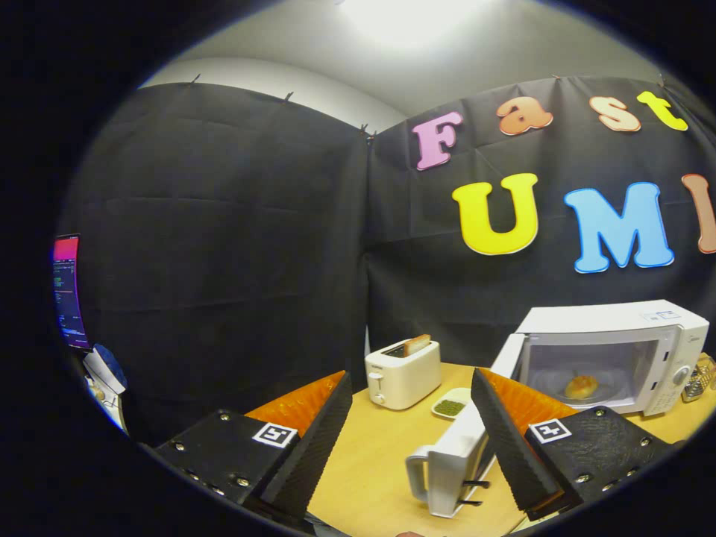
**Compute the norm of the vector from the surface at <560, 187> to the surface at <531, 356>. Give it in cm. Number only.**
63.1

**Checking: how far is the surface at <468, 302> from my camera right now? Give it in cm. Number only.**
76.8

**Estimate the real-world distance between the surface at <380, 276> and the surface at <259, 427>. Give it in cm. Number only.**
97.9

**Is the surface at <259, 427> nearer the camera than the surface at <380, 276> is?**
yes

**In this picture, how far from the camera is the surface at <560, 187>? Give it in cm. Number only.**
53.8

